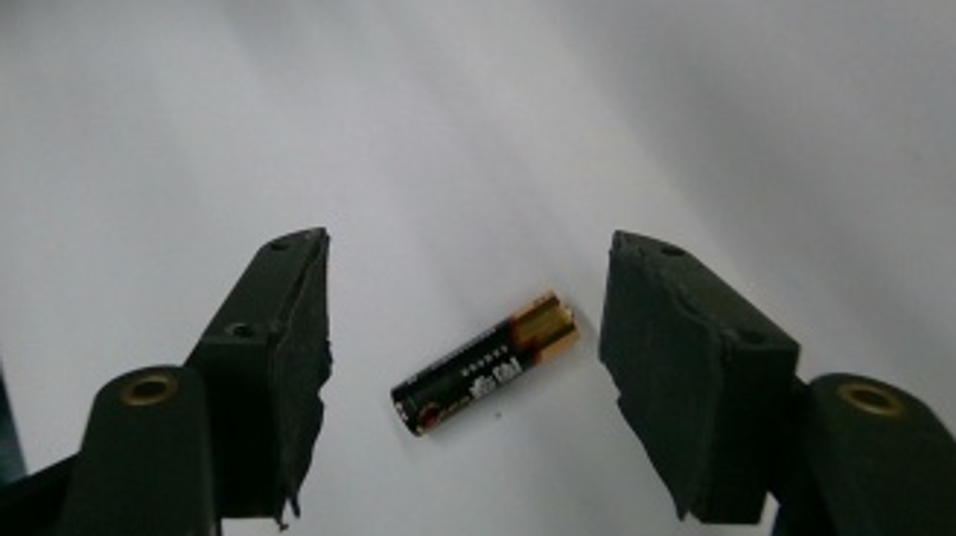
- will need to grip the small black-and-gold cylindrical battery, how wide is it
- 1.2 centimeters
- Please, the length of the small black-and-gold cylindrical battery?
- 4.8 centimeters
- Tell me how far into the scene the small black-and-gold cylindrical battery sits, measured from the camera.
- 15.2 centimeters
